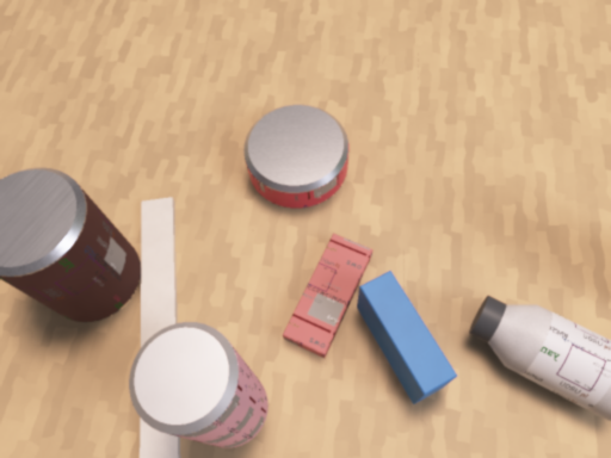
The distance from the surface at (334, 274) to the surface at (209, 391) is 16.7 centimeters.
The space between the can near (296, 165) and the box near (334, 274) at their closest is 3.3 centimeters.
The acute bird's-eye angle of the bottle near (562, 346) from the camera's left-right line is 30°.
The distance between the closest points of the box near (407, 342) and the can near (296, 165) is 9.0 centimeters.
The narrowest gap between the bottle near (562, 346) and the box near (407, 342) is 3.1 centimeters.
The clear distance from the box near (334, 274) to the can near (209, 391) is 3.3 centimeters.
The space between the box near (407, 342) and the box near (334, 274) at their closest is 0.6 centimeters.
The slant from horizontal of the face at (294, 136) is 0°.
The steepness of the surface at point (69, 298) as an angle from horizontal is 90°.
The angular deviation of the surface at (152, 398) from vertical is 90°.
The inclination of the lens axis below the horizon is 65°.
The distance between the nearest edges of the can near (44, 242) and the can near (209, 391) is 8.7 centimeters.
